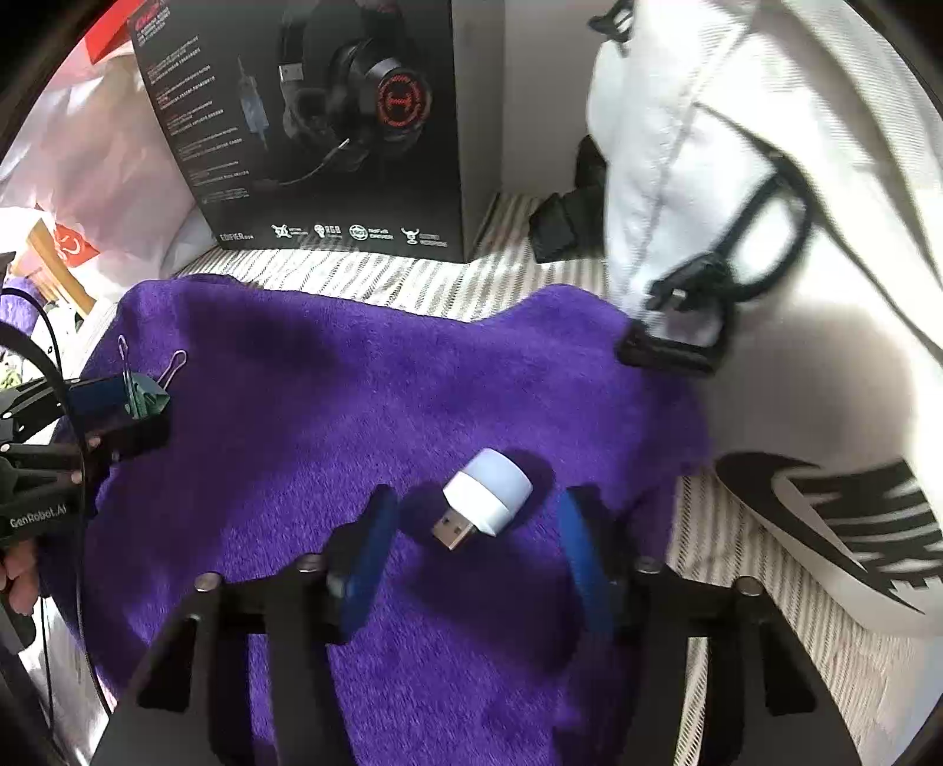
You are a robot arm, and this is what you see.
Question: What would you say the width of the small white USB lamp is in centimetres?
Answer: 2.4 cm

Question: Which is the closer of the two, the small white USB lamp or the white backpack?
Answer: the white backpack

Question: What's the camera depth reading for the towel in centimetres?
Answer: 14.5 cm

